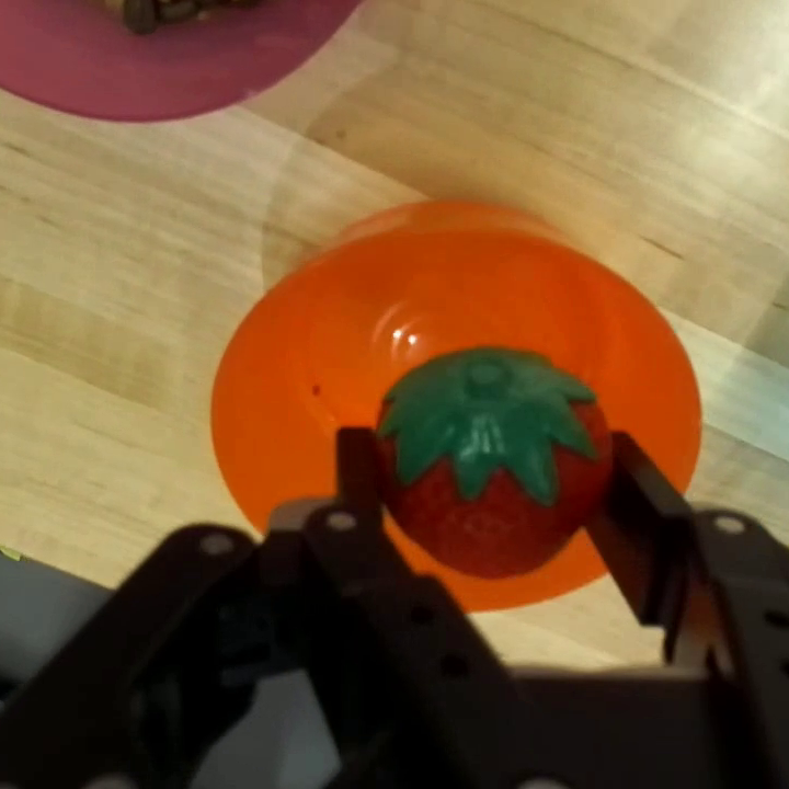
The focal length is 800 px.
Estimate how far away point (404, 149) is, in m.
0.21
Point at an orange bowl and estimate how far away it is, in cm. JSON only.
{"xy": [287, 407], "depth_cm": 24.3}
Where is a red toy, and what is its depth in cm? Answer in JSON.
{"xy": [495, 475], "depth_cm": 13.6}
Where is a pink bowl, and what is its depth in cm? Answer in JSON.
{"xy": [210, 83], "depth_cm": 17.4}
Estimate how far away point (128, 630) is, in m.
0.10
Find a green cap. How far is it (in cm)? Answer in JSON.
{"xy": [487, 407], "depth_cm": 13.9}
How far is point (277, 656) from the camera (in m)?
0.12
